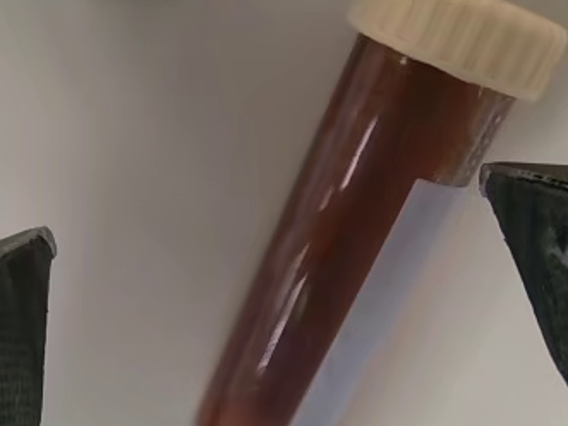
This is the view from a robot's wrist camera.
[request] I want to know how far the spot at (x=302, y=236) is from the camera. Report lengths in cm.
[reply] Roughly 13.3 cm.
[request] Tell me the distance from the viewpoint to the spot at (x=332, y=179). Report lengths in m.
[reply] The camera is 0.127 m from the spot at (x=332, y=179).
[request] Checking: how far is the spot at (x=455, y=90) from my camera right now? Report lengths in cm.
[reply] Depth: 11.7 cm.
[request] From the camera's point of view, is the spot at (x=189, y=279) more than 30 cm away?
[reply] no
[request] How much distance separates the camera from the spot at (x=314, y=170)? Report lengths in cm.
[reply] About 13.2 cm.
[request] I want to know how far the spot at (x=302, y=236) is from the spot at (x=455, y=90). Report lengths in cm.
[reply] The distance is about 3.9 cm.
